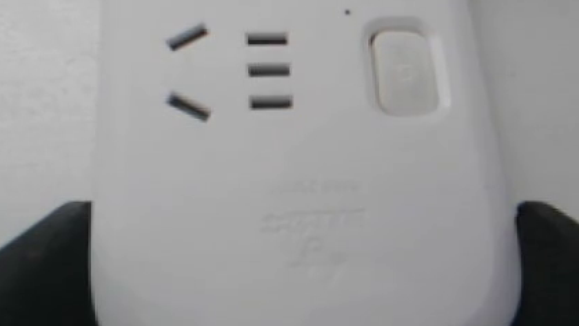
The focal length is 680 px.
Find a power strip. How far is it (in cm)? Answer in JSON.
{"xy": [302, 214], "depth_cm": 11.5}
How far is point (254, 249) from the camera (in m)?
0.11
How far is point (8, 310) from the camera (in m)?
0.09
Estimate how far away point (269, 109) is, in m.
0.12
